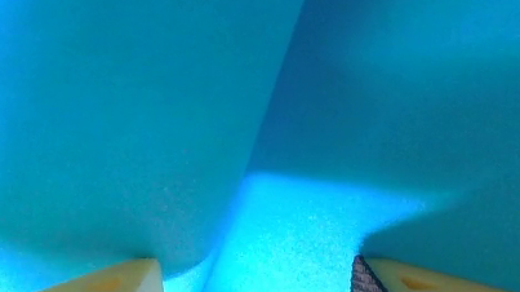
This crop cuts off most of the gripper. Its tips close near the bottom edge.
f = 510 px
Input: What is the distance that the fingertips are from the paper located at column 101, row 9?
Output: 5.7 centimetres from the fingertips.
